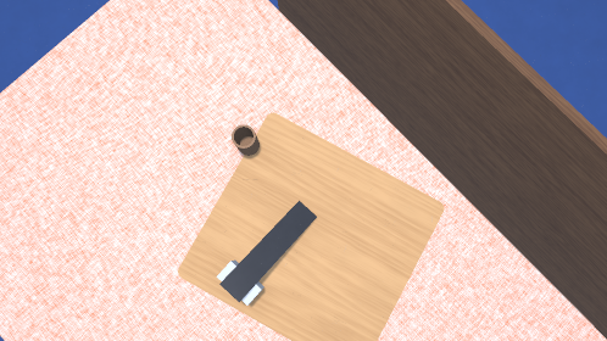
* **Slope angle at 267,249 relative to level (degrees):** 18
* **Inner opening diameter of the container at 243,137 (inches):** 1.3
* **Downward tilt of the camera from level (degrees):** 81
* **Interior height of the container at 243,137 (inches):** 2.7
